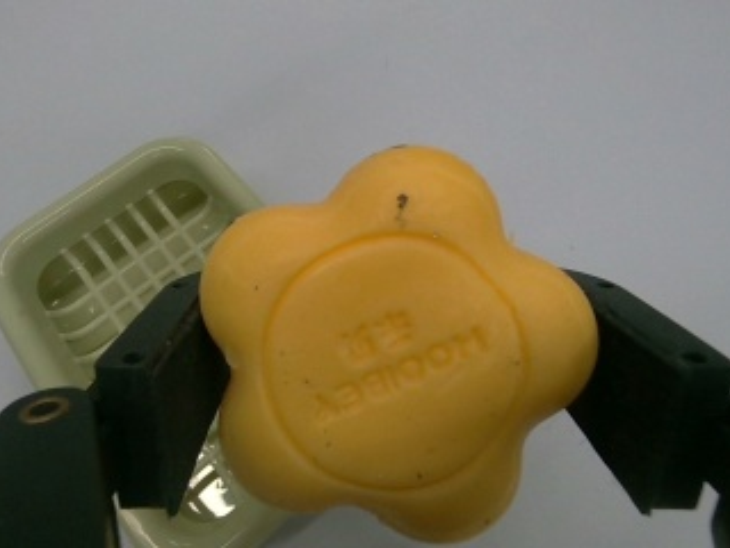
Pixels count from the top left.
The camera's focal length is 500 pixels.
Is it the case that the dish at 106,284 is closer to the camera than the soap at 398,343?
No.
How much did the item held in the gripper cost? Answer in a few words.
Can't tell from the photo.
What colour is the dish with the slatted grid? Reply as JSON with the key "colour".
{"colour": "light green"}
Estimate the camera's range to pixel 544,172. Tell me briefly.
Roughly 8.1 inches.
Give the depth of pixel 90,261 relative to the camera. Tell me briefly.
Maybe 6.5 inches.
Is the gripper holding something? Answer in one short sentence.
Yes, the gripper is holding something between its jaws.
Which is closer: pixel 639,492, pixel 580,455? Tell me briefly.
Pixel 639,492 is in front.
